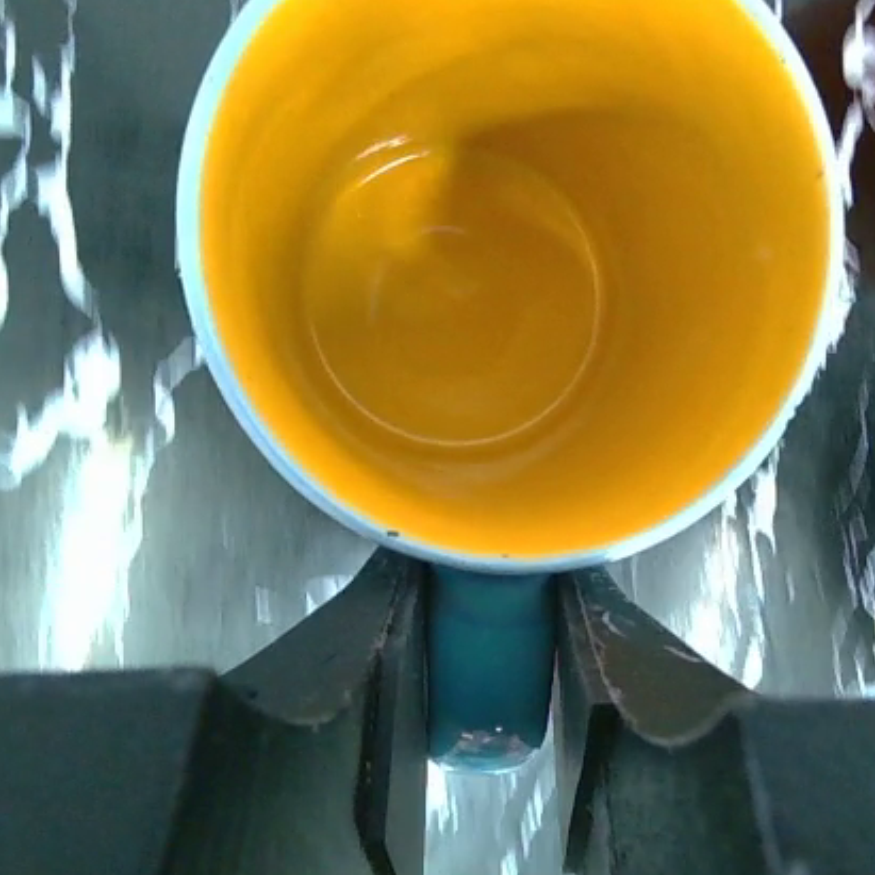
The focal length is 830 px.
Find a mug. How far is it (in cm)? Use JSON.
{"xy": [509, 196], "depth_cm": 15.8}
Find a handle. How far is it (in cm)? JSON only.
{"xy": [490, 622], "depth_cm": 11.7}
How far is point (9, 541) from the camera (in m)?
0.20
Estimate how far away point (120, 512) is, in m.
0.20
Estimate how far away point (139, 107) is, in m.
0.20
